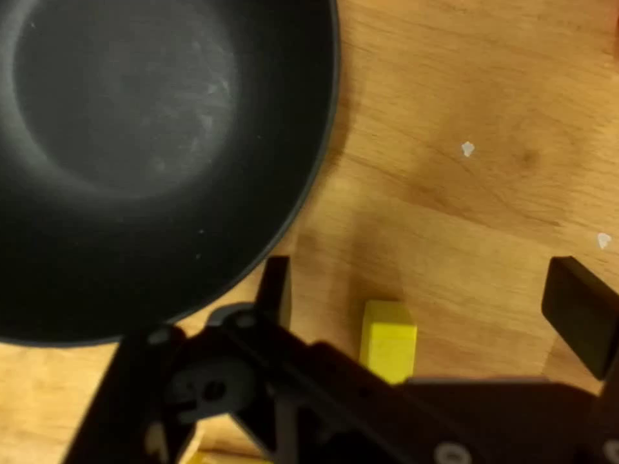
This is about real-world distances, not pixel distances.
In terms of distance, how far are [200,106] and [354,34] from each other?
6.9 centimetres

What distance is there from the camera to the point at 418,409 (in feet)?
0.246

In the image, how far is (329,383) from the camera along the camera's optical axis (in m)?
0.085

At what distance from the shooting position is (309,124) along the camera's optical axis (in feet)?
0.484

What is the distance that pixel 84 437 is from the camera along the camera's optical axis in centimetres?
8.1

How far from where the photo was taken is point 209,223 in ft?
0.611

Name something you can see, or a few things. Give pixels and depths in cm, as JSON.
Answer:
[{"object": "small yellow block", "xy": [389, 343], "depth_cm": 17.7}]

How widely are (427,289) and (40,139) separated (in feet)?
0.569

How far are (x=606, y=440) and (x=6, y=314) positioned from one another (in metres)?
0.164

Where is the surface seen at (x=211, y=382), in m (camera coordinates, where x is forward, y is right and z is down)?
(0.113, -0.023, 0.036)

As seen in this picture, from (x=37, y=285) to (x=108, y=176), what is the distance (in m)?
0.054

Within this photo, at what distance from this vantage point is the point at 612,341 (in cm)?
12.1

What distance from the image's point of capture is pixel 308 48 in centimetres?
15.0

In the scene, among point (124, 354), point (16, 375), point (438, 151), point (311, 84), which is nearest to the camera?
point (124, 354)

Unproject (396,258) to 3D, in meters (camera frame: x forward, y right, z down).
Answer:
(0.205, 0.038, 0.012)

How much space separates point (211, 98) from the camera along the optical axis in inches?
7.68

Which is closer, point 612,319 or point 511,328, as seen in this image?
point 612,319

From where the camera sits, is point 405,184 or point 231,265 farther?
point 405,184
